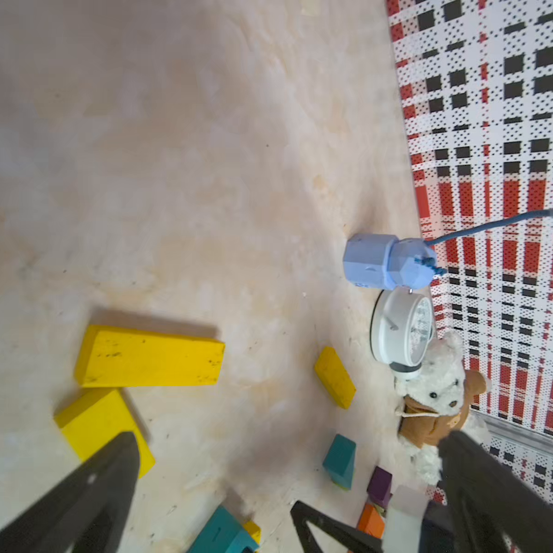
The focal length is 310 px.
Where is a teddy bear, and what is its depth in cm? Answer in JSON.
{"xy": [439, 392], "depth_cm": 52.3}
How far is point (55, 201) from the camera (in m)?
0.157
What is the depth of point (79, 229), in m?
0.167
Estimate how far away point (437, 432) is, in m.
0.583
